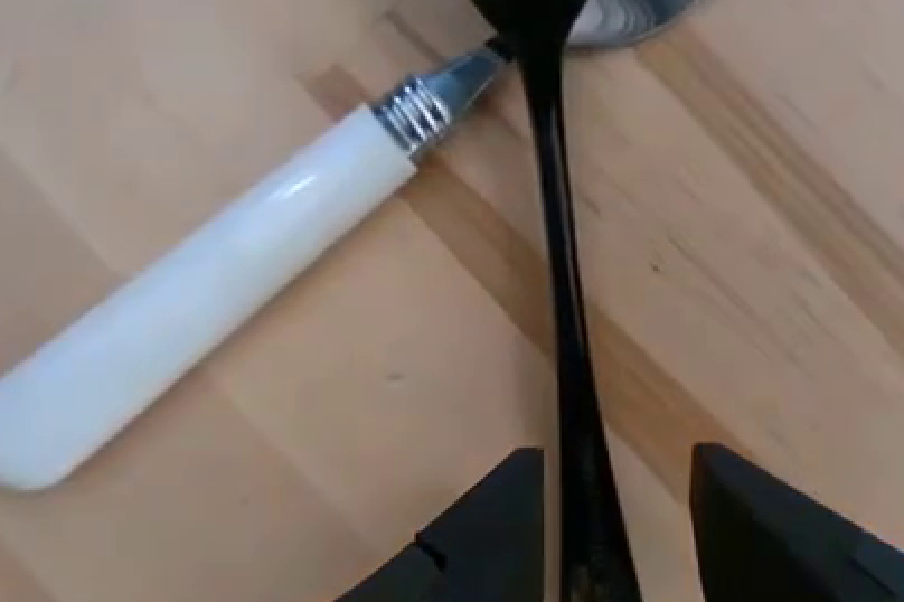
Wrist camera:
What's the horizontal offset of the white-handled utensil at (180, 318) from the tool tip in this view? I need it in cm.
7.2 cm left
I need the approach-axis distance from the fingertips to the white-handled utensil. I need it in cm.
1.8 cm
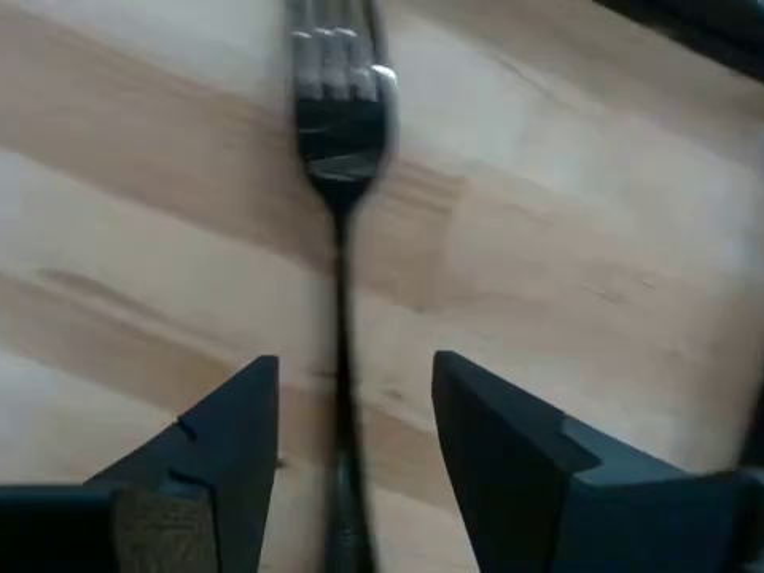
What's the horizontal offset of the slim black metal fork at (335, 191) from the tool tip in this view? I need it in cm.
0.4 cm left
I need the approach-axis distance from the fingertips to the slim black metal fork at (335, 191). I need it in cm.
3.6 cm
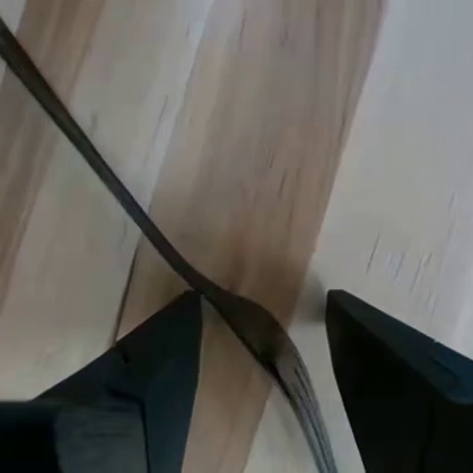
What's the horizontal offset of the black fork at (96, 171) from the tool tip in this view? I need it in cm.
4.1 cm left
